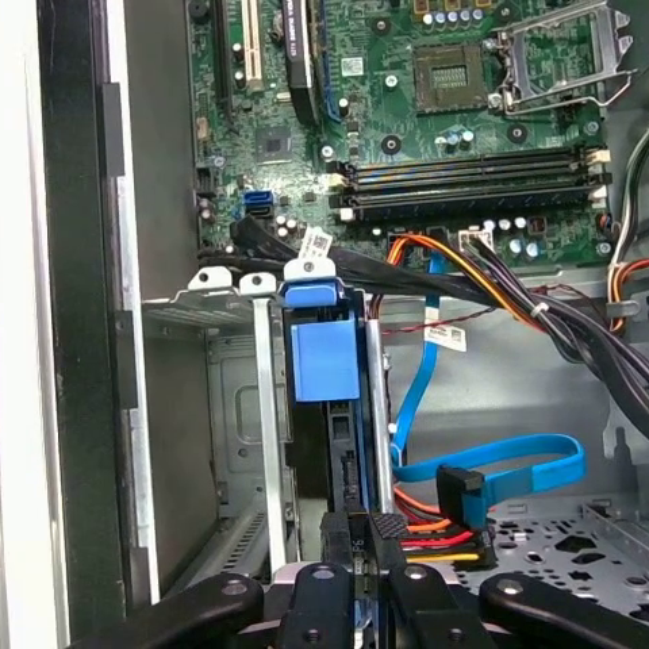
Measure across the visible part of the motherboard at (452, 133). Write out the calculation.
Real size ≈ 24.5 cm
Endpoints: (195, 133), (603, 133)
Size in the image = 603 − 195 = 408 px
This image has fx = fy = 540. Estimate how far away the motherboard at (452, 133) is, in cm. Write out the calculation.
Depth = focal length × real size ÷ size in the image = 540 × 24.5 ÷ 408 = 32.4 cm
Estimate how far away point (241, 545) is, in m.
0.262
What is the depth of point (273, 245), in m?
0.263
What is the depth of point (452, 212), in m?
0.315
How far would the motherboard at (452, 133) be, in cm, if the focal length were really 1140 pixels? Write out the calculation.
Depth = focal length × real size ÷ size in the image = 1140 × 24.5 ÷ 408 = 68.5 cm
